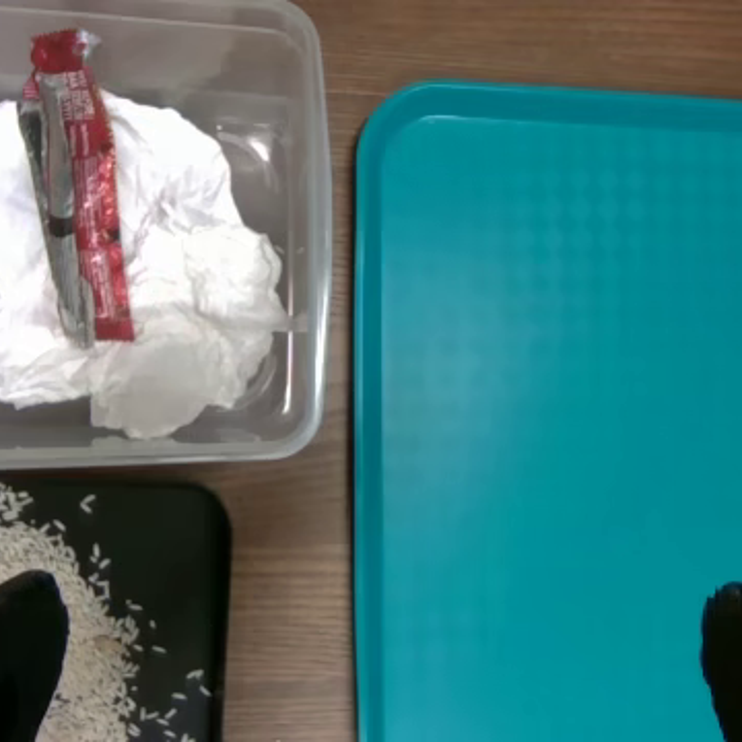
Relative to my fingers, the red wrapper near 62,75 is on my left.
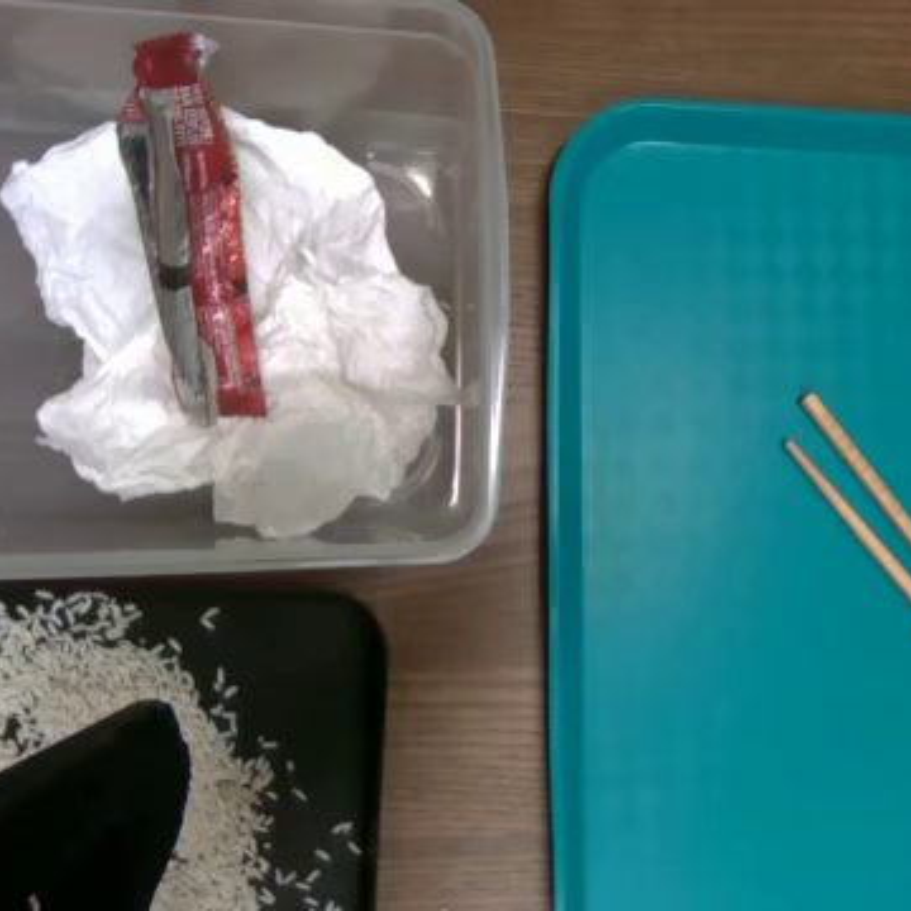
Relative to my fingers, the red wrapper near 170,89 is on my left.
